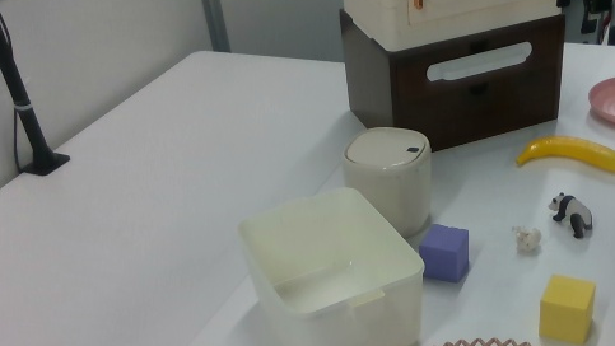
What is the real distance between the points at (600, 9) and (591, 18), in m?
0.028
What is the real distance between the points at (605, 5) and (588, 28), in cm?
4.6
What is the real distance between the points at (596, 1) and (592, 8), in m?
0.012
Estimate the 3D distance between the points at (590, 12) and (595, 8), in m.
0.027
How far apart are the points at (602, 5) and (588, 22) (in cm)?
3.9
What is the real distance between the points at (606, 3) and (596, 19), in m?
0.036
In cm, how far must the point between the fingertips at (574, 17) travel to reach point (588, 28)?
5.8
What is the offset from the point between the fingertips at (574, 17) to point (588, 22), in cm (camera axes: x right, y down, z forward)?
0.9, 2.3, -5.3
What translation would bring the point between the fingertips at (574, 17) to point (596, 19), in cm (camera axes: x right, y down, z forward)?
2.0, 2.0, -5.5
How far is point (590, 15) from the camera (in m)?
1.163
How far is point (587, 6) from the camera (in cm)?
115.4
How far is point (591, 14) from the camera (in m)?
1.160
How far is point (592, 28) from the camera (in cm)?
117.8
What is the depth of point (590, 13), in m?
1.162
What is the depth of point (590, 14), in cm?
116.2
